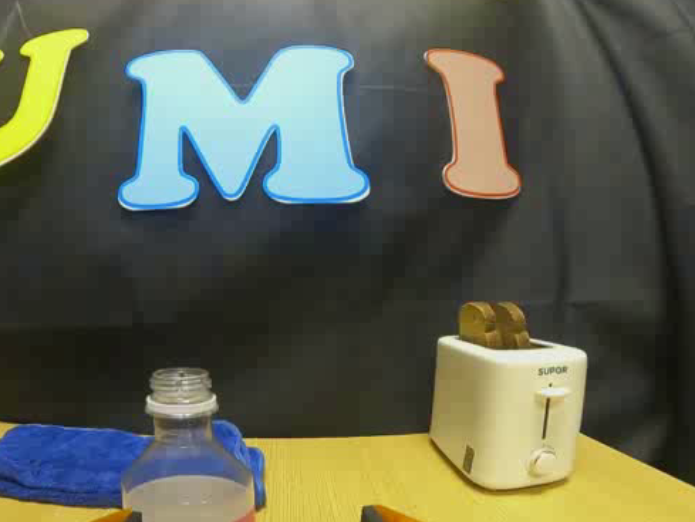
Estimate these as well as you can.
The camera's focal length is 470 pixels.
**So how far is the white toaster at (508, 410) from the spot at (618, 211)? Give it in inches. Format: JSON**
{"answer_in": 21.3}

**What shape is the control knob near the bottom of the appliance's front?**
Round

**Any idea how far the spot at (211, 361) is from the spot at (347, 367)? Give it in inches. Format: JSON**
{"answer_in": 7.9}

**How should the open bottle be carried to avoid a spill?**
Upright and steady

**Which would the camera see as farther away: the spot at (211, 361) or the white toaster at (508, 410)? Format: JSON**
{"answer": "spot at (211, 361)"}

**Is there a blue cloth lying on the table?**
Yes, a blue cloth is lying on the table.

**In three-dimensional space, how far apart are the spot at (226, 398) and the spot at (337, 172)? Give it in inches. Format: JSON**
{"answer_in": 16.4}

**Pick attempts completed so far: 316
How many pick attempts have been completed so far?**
316 pick attempts

